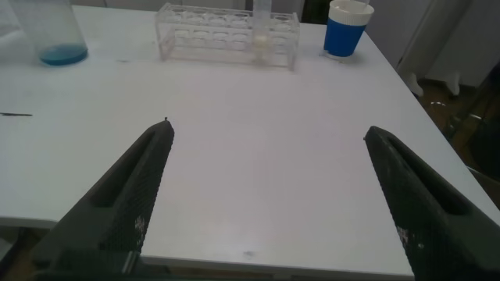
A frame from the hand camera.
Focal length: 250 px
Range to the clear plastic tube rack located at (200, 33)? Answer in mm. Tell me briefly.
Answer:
Approximately 451 mm.
